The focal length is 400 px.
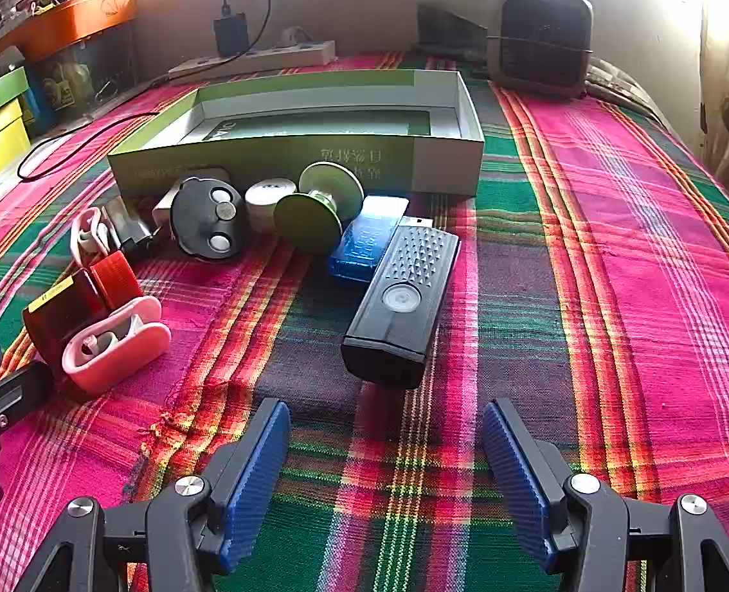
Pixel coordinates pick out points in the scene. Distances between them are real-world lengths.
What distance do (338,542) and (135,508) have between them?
5.7cm

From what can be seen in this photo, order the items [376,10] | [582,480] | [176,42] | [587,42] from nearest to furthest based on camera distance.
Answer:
[582,480] < [587,42] < [376,10] < [176,42]

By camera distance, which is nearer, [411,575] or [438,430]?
[411,575]

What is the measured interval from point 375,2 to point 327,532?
2.138 feet

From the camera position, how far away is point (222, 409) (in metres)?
0.13

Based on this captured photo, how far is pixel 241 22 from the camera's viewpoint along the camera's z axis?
1.548ft

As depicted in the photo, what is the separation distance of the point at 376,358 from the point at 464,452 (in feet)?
0.13

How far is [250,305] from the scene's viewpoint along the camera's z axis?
0.537ft

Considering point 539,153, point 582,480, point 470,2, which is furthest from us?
point 470,2

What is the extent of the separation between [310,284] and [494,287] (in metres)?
0.08

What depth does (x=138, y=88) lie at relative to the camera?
57.0 cm

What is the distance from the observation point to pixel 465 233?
189mm

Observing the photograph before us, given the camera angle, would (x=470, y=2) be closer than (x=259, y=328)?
No

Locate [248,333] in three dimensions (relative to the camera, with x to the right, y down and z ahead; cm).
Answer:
(-4.6, 1.5, 15.2)

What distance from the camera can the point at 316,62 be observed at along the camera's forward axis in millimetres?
474

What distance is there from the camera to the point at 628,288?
0.16 m

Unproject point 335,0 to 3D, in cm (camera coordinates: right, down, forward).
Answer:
(-5.2, -46.3, 49.4)

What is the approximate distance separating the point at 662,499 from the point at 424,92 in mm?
327

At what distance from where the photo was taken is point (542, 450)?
0.08 m

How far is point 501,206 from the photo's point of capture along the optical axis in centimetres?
20.7

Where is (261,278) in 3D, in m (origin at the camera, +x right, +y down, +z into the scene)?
(-0.047, -0.008, 0.175)

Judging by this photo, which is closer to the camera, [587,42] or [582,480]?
[582,480]

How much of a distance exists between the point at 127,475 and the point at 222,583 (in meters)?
0.05
